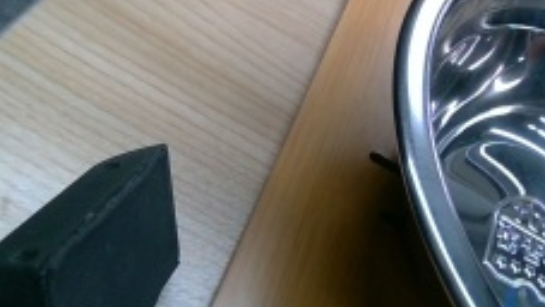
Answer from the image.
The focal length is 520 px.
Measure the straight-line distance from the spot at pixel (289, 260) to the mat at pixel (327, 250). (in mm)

10 millimetres

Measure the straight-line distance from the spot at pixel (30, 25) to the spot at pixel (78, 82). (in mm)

19 millimetres

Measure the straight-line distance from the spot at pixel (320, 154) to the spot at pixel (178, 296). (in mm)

49 millimetres

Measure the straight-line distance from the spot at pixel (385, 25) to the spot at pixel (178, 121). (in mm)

77 millimetres

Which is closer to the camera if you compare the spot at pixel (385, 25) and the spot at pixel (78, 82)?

the spot at pixel (78, 82)

